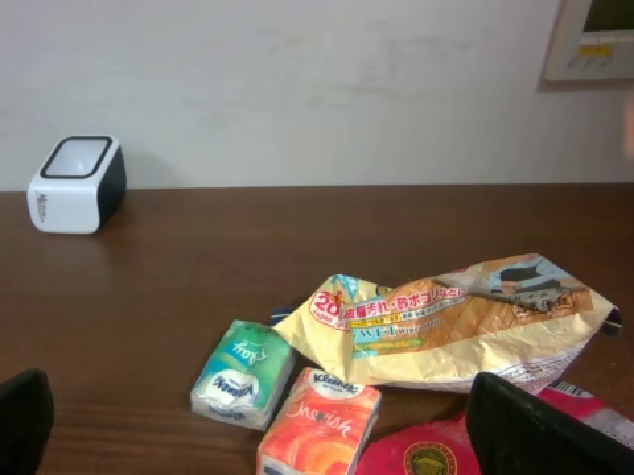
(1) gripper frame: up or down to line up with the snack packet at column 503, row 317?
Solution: down
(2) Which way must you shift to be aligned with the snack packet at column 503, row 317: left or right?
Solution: right
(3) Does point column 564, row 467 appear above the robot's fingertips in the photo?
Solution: no
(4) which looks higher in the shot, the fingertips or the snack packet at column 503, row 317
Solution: the snack packet at column 503, row 317
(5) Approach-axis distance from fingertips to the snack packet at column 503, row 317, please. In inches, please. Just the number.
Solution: 4.4
